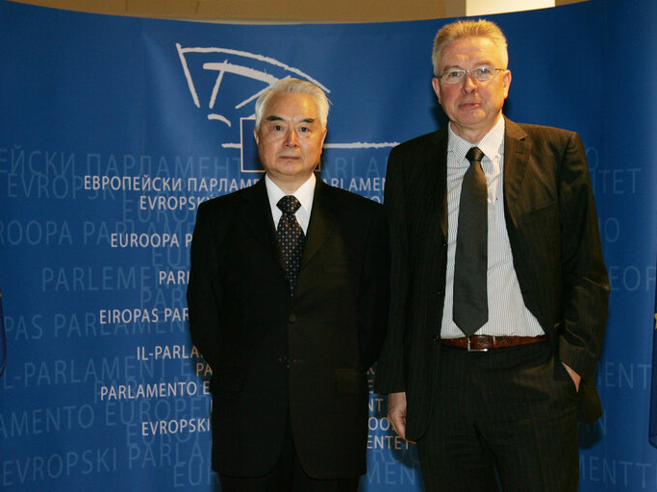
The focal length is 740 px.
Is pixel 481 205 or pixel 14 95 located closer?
pixel 481 205

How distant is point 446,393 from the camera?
6.84 ft

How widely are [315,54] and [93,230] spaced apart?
129cm

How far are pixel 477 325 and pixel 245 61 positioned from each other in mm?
1918

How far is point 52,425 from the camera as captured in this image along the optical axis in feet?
10.4

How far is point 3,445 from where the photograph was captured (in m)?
3.07

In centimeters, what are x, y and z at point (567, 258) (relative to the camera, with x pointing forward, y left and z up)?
(216, -70, -4)

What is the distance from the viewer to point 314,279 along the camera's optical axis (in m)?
2.19

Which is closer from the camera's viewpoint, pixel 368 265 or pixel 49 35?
pixel 368 265

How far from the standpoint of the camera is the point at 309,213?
2320 mm

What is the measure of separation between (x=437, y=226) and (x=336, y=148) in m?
1.38

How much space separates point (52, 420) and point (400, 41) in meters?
2.29

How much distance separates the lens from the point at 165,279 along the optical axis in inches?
132

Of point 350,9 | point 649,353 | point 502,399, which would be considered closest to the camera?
point 502,399

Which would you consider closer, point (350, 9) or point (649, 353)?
point (649, 353)

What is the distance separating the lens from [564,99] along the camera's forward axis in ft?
10.8

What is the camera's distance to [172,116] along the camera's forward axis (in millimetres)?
3367

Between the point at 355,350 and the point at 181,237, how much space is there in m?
1.42

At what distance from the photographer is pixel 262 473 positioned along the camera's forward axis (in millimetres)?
2114

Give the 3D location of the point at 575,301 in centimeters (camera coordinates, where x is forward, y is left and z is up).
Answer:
(209, -70, -16)

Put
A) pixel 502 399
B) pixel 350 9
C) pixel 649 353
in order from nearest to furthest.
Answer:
pixel 502 399 → pixel 649 353 → pixel 350 9

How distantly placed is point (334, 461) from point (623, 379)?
5.21 ft

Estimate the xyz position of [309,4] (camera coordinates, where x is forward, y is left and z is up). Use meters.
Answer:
(5.21, 0.14, 1.70)
